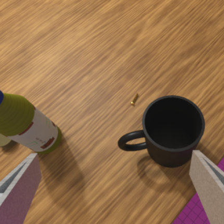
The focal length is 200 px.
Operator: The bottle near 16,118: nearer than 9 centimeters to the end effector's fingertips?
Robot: no
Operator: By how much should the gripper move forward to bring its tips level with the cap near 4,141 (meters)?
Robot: approx. 0.225 meters
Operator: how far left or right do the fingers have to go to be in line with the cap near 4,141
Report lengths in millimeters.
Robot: left by 187 millimeters
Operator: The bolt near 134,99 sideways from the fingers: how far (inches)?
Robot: right by 1.3 inches
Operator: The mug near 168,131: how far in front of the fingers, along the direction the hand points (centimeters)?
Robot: approx. 19.9 centimeters
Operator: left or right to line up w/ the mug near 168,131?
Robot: right
